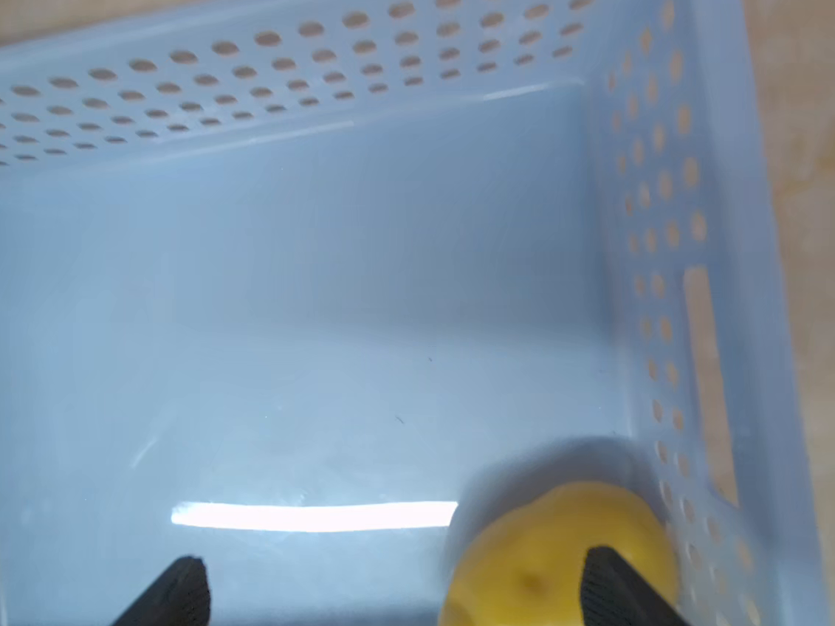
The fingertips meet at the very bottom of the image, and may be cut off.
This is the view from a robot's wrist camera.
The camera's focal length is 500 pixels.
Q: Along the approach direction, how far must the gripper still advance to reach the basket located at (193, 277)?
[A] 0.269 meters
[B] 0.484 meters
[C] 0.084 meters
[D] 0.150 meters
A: D
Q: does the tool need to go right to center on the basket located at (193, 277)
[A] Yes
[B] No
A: B
